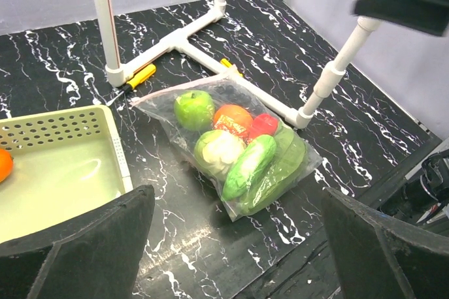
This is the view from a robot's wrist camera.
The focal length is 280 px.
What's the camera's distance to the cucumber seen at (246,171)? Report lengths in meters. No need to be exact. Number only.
0.43
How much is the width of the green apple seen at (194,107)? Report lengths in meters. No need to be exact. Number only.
0.07
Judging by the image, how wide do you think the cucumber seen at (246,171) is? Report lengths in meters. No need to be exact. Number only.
0.04
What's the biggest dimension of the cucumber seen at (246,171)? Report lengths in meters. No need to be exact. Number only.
0.13
